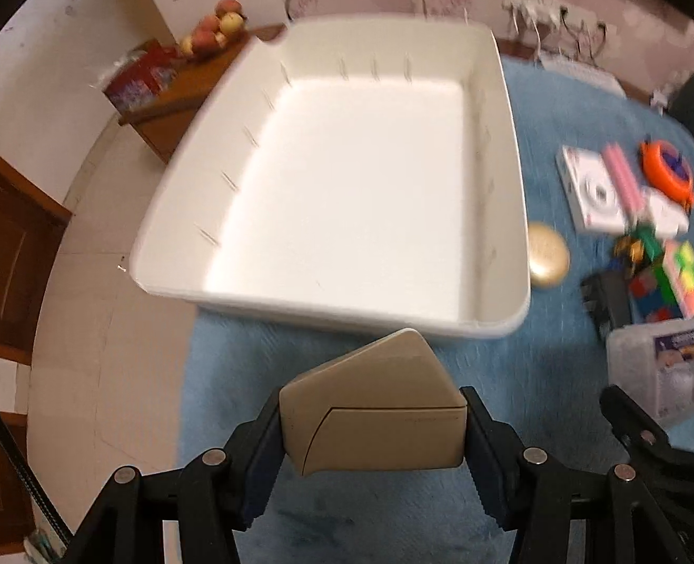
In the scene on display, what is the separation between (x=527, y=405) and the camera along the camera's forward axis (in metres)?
0.194

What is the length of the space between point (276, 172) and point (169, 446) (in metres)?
1.002

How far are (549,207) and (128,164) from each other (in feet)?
6.208

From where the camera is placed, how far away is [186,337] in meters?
0.986

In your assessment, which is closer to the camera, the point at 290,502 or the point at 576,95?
the point at 290,502

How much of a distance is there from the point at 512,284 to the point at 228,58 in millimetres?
997

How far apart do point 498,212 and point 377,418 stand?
177 millimetres

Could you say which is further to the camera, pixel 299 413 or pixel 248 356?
pixel 248 356

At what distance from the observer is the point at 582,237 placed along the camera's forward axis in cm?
23.0

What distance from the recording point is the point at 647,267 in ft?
0.615

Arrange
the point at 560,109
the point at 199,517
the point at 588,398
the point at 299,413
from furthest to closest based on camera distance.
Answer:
1. the point at 560,109
2. the point at 588,398
3. the point at 299,413
4. the point at 199,517

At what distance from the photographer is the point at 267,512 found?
0.634ft

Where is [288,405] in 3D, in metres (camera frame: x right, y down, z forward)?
(-0.018, 0.037, 0.092)

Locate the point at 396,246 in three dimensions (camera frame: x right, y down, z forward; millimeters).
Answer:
(39, -28, 252)

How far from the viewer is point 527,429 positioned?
18.8 centimetres

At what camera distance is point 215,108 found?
232mm

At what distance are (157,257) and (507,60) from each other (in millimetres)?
467

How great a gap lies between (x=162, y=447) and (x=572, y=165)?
1.237m

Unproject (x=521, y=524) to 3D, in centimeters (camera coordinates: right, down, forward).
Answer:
(3.8, 5.3, 4.9)

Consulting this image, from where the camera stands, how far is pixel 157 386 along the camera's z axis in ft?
3.075

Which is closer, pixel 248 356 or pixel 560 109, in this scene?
pixel 248 356

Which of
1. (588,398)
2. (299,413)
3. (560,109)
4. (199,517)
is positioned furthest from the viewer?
(560,109)

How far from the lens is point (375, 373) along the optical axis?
9.3 cm
